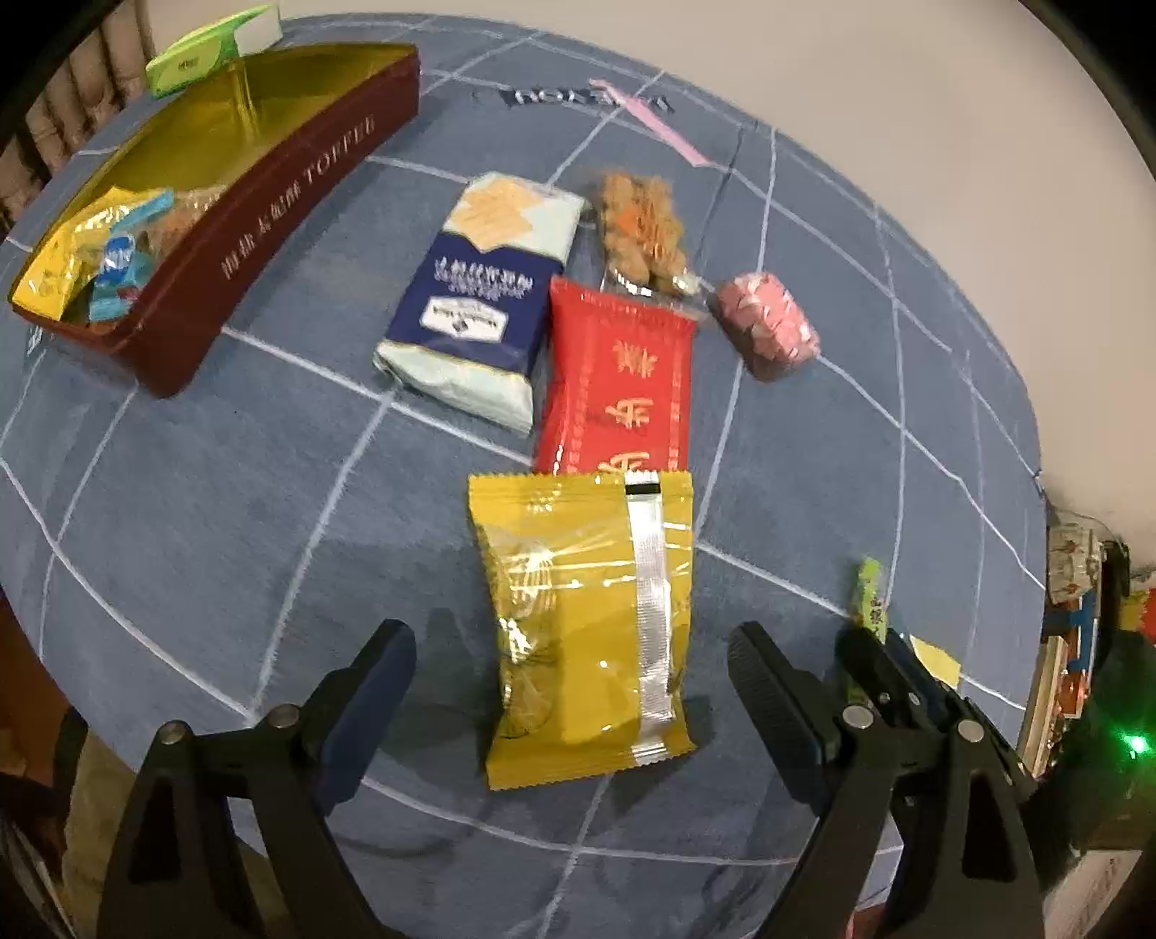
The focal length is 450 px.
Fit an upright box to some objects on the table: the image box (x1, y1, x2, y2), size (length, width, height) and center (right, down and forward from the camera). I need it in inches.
blue white snack packet: [374, 173, 584, 434]; [4.6, 2.2, 0.7]; [-1.3, -3.0, 6.4] in

